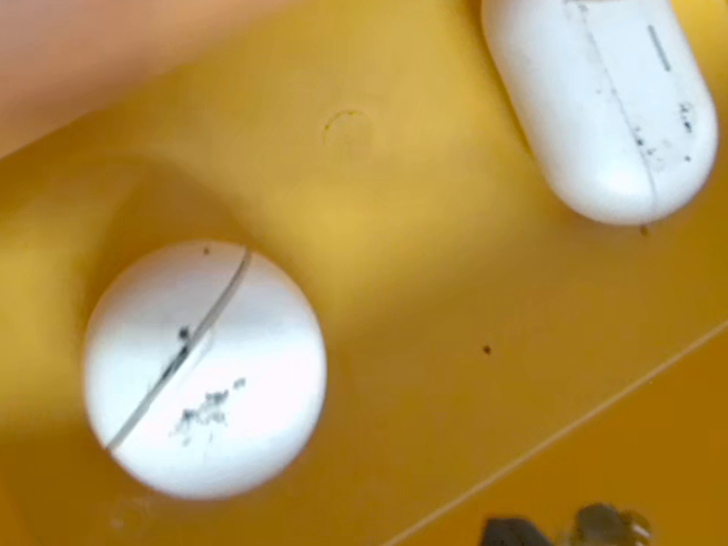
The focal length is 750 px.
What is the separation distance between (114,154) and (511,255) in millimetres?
96

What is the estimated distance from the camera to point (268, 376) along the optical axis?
0.501 ft

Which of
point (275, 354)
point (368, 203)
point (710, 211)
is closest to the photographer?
point (275, 354)

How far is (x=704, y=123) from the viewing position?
17.5 cm

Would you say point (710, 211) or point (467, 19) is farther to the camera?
point (710, 211)

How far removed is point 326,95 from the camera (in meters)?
0.171

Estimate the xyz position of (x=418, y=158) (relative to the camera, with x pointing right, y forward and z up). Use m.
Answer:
(0.012, 0.180, 0.026)

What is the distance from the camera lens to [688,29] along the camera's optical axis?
0.192 m

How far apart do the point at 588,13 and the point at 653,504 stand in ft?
0.306

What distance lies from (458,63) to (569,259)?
0.168ft

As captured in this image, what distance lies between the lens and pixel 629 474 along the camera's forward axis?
0.178 metres

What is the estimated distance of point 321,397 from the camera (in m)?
0.163

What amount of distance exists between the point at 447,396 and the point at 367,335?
23mm

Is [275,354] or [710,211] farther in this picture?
[710,211]

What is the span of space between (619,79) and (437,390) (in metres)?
0.077

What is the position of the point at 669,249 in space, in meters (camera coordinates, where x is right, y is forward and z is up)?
(0.071, 0.199, 0.007)

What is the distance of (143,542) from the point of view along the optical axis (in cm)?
17.2

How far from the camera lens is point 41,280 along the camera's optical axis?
157 mm

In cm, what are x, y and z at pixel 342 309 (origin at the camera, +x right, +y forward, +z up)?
(-0.7, 17.9, -0.7)

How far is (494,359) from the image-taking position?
0.191 m

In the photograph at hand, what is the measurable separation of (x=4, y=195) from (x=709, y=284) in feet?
0.553

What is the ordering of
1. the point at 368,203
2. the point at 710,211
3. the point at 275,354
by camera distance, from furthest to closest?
the point at 710,211
the point at 368,203
the point at 275,354
